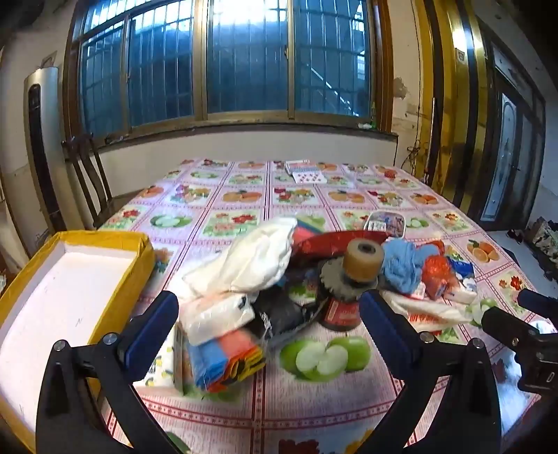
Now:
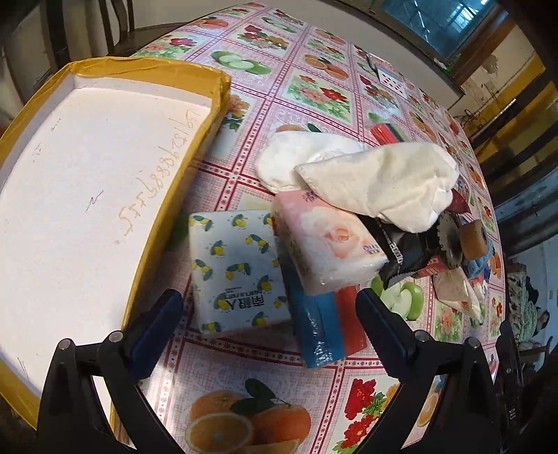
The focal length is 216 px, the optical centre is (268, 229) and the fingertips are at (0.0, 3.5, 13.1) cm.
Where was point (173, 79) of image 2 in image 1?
[121, 245]
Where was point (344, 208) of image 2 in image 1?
[211, 293]
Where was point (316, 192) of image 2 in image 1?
[198, 291]
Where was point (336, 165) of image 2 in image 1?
[203, 267]
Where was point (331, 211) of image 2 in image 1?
[205, 298]
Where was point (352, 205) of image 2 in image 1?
[214, 288]
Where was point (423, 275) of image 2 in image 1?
[353, 324]
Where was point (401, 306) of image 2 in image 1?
[330, 362]
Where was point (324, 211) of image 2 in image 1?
[200, 300]
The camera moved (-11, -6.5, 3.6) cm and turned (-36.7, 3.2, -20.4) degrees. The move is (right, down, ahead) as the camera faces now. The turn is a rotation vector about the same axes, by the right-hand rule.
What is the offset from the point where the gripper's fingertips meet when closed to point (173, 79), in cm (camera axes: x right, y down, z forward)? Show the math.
Match in image 1: (121, 245)
Lens distortion: too large to triangulate
Estimated depth ≈ 16.3 cm
Right of the camera ≈ -9.5 cm
Down from the camera ≈ -15.0 cm
Offset = (right, down, depth) − fingertips = (-9.5, -15.0, 16.3) − (0.0, 3.5, 13.1) = (-9.5, -18.5, 3.2) cm
If I closed now, would that point be between the fingertips? no
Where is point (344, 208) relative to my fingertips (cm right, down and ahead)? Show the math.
Match in image 1: (211, 293)
Lens distortion: small
Corrected for the turn = (211, 293) rotated by (36.7, -3.2, 20.4) degrees = (201, 123)
Disparity in x = 201 − 344 = -143 px
Pixels from centre = 201 − 268 = -67 px
Depth = (focal length × move right − pixels from centre × move ahead) / disparity = (216 × (-11) − (-67) × 3.6) / (-143) = (-2376 − (-241.2)) / (-143) = -2134.8 / (-143) = 14.9 cm
Right of the camera ≈ 5.6 cm
Down from the camera ≈ -1.5 cm
Offset = (right, down, depth) − fingertips = (5.6, -1.5, 14.9) − (0.0, 3.5, 13.1) = (5.6, -5.0, 1.8) cm
If I closed now, would that point be between the fingertips? no
